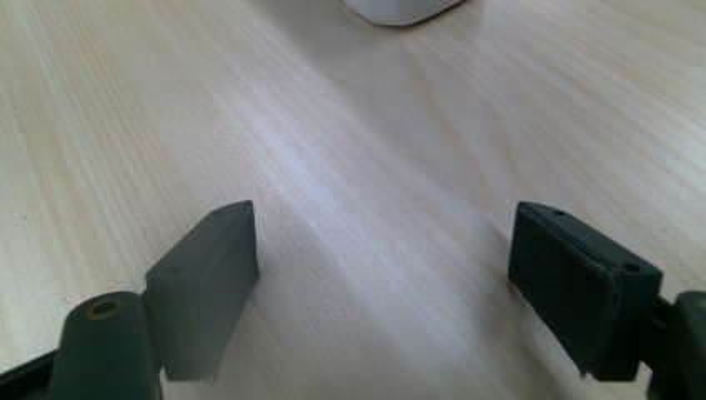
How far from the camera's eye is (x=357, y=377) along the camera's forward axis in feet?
0.302

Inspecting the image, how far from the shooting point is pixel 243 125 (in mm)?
126

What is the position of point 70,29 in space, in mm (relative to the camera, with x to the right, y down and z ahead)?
(-115, -70, 147)

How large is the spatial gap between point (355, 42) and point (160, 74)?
7.6 cm

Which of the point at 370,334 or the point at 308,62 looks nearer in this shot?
the point at 370,334

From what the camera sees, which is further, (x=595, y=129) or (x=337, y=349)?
(x=595, y=129)

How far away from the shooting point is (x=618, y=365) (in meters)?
0.065

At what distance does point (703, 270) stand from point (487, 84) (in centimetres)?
8.6

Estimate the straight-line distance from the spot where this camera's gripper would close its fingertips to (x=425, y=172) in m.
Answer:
0.023

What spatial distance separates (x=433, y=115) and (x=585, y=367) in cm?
8.6

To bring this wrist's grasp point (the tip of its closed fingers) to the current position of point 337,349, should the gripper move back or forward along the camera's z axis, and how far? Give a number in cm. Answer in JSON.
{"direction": "back", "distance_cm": 1.7}

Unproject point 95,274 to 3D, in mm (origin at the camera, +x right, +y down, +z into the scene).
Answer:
(-74, 21, 104)

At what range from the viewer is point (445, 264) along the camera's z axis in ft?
0.343

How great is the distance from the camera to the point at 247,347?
0.095 metres

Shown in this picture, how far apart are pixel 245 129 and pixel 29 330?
83 mm

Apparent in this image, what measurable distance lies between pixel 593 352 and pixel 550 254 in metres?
0.019

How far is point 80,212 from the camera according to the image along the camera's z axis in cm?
11.2

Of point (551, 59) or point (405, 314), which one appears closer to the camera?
point (405, 314)

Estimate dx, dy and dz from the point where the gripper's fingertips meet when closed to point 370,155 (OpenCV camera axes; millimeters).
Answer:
(-3, -23, 8)

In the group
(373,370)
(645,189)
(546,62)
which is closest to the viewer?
(373,370)

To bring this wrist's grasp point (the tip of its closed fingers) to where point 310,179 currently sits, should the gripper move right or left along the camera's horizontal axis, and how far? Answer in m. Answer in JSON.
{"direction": "left", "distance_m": 0.022}

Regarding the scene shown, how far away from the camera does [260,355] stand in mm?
94

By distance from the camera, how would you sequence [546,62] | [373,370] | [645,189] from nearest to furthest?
[373,370] < [645,189] < [546,62]

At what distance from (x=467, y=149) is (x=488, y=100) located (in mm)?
23

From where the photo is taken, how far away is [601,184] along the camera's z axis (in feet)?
0.378

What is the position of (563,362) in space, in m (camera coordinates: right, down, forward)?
(0.055, 0.042, 0.093)

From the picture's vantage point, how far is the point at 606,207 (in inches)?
4.40
